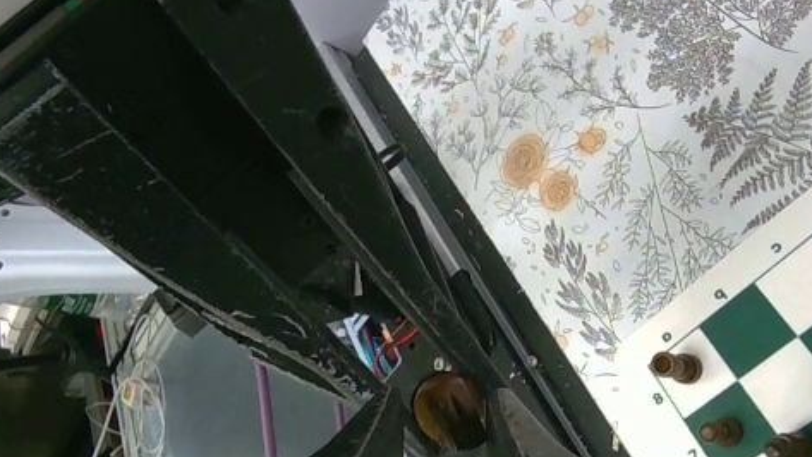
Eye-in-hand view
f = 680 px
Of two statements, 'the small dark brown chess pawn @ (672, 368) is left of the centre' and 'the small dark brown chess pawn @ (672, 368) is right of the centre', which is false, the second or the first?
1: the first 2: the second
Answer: 1
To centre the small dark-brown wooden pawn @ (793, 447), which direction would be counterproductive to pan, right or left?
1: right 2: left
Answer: 2
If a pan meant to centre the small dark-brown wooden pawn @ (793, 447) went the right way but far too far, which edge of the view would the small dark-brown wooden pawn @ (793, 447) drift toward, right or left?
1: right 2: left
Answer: 2
